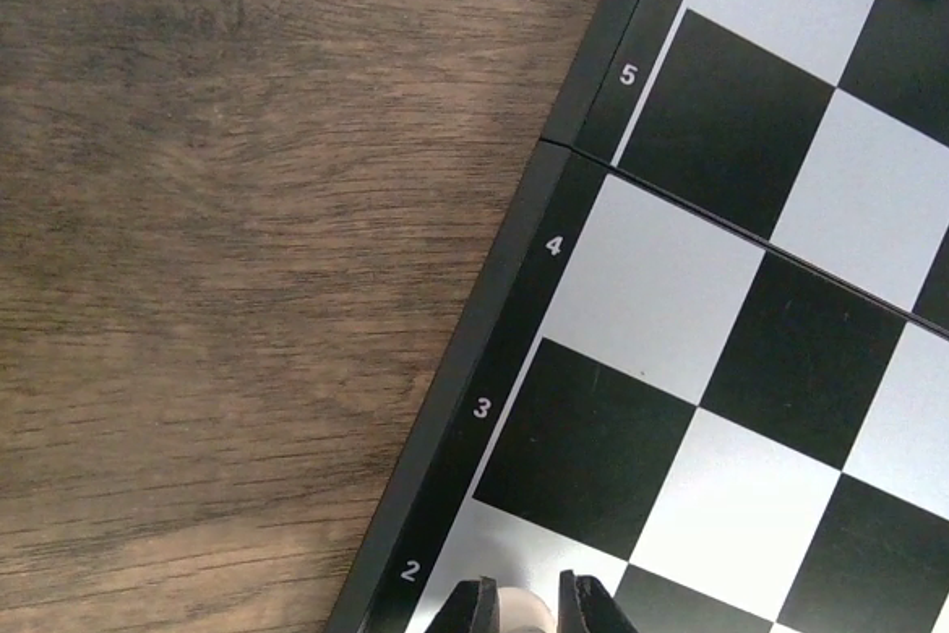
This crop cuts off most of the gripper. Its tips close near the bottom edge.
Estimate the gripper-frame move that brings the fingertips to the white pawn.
Left: 0 millimetres, down: 6 millimetres, forward: 5 millimetres.
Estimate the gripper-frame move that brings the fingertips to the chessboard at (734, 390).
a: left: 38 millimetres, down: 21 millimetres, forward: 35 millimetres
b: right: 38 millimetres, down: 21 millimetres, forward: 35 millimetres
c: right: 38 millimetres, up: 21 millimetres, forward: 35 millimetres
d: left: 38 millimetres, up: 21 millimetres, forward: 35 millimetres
c
